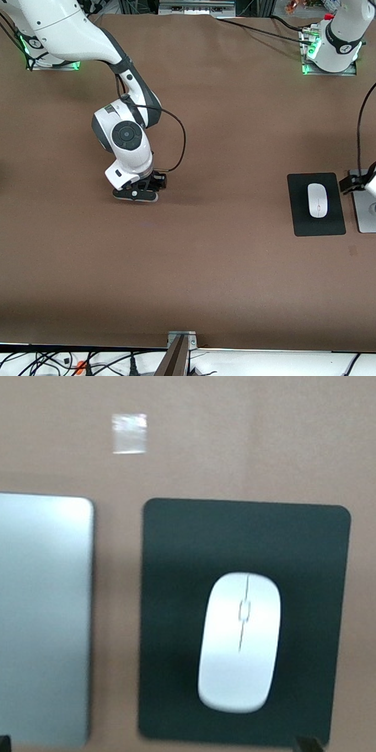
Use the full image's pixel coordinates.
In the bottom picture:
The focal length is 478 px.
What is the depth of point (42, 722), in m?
0.401
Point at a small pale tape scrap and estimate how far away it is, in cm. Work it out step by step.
Pixel: (129, 432)
Opposite edges: (129, 414), (129, 454)
Size in the image = 454 - 414 = 40 px
Actual size ≈ 3.0 cm
Depth = focal length · actual size / size in the image = 478 · 3.0 / 40 = 35.9 cm
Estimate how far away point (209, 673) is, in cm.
38.1
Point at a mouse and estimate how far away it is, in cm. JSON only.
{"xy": [241, 642], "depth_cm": 37.7}
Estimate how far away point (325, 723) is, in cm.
39.8
